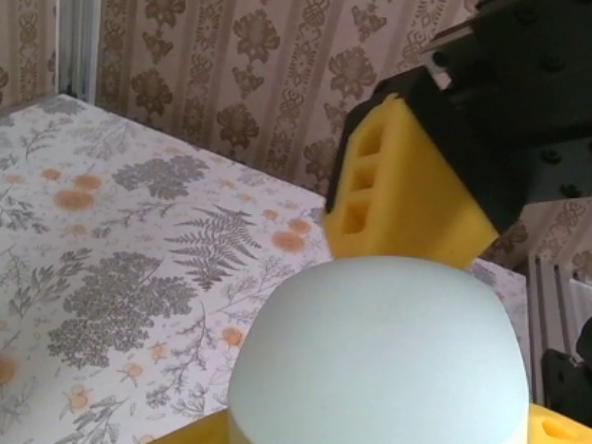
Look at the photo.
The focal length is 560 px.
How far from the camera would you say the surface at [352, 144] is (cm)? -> about 16.7 cm
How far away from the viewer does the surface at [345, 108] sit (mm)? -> about 782 mm
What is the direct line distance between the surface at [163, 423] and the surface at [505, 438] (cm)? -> about 41.5 cm
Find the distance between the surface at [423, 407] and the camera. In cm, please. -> about 6.3 cm
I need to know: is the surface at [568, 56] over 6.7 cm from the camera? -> yes
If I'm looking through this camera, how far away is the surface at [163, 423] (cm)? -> about 43.5 cm
